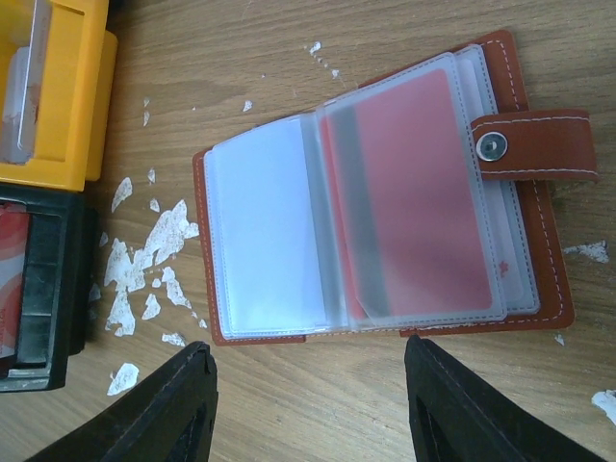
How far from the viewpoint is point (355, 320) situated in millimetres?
149

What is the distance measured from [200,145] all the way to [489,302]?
0.547ft

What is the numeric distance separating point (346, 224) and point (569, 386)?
0.092 metres

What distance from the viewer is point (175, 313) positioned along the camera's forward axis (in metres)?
0.216

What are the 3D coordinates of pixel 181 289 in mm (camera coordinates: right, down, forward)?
(-73, 32, 214)

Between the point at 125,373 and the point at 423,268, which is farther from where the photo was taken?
the point at 125,373

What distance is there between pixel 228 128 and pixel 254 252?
73 millimetres

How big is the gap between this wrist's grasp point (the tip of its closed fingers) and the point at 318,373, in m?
0.077

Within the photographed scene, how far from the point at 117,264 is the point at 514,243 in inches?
9.07

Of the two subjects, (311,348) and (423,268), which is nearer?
(423,268)

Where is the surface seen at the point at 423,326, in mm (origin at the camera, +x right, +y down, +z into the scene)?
(42, 35, 138)

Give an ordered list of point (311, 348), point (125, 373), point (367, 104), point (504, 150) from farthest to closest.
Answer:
1. point (125, 373)
2. point (311, 348)
3. point (367, 104)
4. point (504, 150)

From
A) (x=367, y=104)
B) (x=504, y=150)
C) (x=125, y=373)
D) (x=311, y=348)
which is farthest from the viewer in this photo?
(x=125, y=373)

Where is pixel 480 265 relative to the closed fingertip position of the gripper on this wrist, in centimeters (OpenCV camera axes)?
(5.6, -2.2, 2.9)

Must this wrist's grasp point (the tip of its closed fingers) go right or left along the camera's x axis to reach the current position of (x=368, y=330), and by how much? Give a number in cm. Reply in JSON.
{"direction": "right", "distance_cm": 2.3}

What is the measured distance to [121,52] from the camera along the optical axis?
0.259 metres

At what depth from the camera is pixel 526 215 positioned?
4.82 inches

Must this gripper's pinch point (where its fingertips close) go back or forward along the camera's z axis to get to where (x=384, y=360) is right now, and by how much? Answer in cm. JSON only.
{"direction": "forward", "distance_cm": 5.6}

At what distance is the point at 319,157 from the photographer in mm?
161

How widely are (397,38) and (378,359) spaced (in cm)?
13.3

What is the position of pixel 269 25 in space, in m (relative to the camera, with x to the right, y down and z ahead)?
(-0.021, -0.106, 0.192)

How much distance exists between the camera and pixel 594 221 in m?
0.119

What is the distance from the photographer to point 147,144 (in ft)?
0.779

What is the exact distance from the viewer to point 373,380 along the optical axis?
0.504 ft

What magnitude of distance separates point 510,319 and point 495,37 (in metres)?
0.098

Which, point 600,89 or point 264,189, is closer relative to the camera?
point 600,89

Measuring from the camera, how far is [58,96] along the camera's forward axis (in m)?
0.222
